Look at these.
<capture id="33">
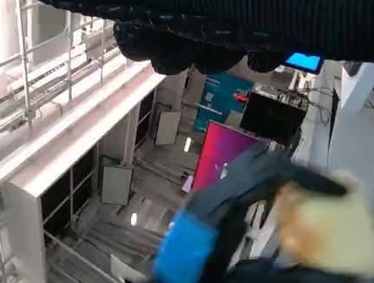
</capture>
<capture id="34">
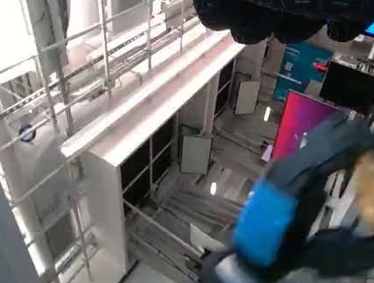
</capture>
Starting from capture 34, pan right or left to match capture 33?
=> Right
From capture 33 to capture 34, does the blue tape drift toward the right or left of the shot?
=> Right
